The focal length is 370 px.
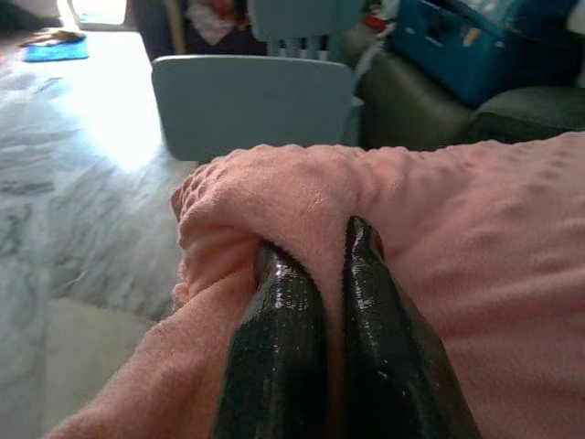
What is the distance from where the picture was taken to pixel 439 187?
13.1 cm

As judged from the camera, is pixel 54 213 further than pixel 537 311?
Yes

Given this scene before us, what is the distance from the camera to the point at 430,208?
122mm

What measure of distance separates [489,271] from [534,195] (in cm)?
3.8

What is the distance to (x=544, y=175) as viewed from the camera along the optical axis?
127mm

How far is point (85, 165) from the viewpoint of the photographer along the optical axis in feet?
4.877

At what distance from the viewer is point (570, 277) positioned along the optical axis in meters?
0.088

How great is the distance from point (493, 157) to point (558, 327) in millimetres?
90

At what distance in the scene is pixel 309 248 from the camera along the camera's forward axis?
0.074 m

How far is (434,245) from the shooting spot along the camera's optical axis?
0.355 ft

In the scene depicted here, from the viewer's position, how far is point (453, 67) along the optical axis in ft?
3.397

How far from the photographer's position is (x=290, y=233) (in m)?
0.077

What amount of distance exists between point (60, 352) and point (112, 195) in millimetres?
615

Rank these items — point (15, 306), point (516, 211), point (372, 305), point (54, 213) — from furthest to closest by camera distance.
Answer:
point (54, 213) > point (15, 306) > point (516, 211) > point (372, 305)

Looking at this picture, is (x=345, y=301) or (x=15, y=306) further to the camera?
(x=15, y=306)

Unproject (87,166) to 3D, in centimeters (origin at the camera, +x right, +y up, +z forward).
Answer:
(-83.0, 20.2, 147.7)

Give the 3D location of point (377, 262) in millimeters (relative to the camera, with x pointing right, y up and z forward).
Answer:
(16, -9, 73)

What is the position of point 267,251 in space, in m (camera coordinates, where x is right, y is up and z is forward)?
(-0.006, -0.007, 0.081)

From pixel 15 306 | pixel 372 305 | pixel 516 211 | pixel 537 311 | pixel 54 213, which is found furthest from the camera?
pixel 54 213

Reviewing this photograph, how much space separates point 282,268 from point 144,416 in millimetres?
37

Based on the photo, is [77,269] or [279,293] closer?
[279,293]

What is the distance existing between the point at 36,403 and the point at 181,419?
1.035 metres

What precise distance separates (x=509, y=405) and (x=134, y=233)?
1281 millimetres
